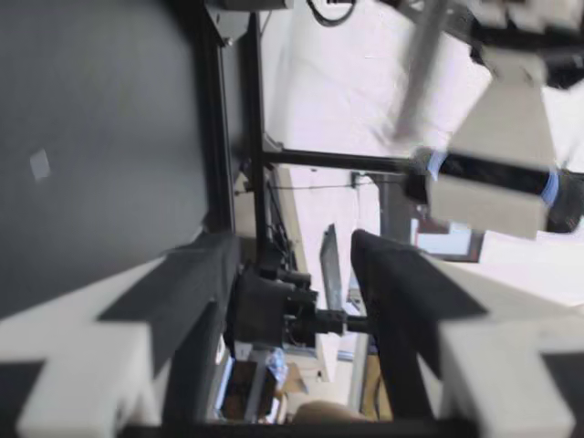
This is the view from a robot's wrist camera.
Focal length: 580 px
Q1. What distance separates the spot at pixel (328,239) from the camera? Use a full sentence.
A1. The camera's distance to the spot at pixel (328,239) comes out to 68.3 in.

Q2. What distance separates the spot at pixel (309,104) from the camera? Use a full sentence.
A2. The camera's distance to the spot at pixel (309,104) comes out to 40.7 in.

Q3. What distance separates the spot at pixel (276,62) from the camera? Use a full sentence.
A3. The camera's distance to the spot at pixel (276,62) comes out to 39.7 in.

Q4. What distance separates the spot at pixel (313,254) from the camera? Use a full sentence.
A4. The camera's distance to the spot at pixel (313,254) comes out to 61.1 in.

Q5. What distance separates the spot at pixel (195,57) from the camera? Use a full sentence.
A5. The camera's distance to the spot at pixel (195,57) comes out to 26.3 in.

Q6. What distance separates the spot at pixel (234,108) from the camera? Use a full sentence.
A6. The camera's distance to the spot at pixel (234,108) comes out to 32.7 in.

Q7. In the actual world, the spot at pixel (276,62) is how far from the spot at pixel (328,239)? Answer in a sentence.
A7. A straight line from the spot at pixel (276,62) to the spot at pixel (328,239) would be 31.9 in long.

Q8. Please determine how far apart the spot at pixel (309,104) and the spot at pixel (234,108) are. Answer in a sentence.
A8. The direct distance between the spot at pixel (309,104) and the spot at pixel (234,108) works out to 9.1 in.

